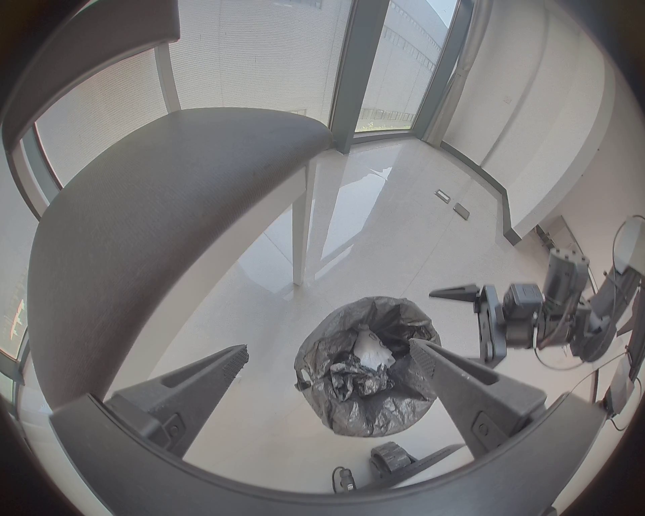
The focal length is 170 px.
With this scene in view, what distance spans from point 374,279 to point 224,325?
0.498 m

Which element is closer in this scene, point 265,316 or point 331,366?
point 331,366

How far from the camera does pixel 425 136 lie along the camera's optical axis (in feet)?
5.512

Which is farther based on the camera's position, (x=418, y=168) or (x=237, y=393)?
(x=418, y=168)

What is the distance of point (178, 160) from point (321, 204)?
68.7 cm

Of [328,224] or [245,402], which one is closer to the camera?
[245,402]

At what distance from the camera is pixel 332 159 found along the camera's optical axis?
1003 millimetres

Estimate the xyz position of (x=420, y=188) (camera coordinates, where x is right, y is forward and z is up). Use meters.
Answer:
(0.645, 1.003, 0.459)

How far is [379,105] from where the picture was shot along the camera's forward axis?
3.629 feet

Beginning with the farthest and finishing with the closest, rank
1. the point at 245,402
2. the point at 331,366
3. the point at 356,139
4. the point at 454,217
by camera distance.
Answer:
the point at 356,139, the point at 454,217, the point at 245,402, the point at 331,366

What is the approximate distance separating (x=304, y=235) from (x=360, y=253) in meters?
0.352

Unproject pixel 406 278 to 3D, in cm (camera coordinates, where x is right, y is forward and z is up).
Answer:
(32.0, 61.4, -7.6)

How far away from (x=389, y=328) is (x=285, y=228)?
50.1cm

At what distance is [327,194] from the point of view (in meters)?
0.798

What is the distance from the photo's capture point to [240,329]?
0.441 metres

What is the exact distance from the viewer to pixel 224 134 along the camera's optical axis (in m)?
0.120

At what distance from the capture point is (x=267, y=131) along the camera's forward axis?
132 millimetres

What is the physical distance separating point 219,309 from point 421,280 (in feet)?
2.341

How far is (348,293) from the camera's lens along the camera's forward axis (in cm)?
55.1

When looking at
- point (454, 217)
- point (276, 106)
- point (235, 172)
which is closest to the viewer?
point (235, 172)

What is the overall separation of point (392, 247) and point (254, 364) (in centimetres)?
64.1

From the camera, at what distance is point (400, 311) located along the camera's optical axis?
29.6cm

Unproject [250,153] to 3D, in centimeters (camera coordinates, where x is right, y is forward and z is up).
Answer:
(-5.2, 11.0, 7.7)
